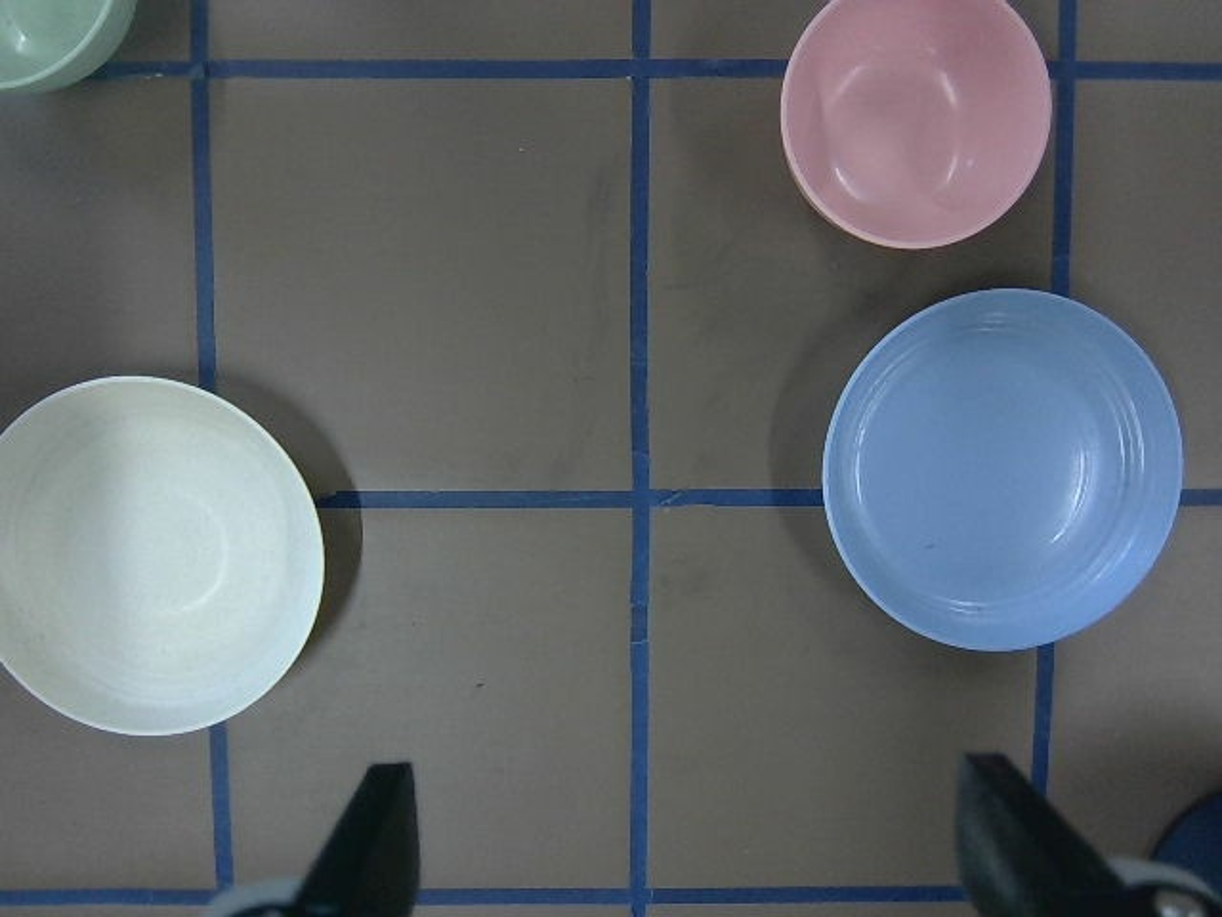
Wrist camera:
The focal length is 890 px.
<question>If the frame stays fixed, which way must the picture move to put the pink plate at x=913, y=100 in the centre, left or right?</question>
<answer>left</answer>
<question>Suppose the image is mirrored across its vertical midline. Is the blue plate at x=1003, y=453 then left or right of centre?</question>
<answer>left</answer>
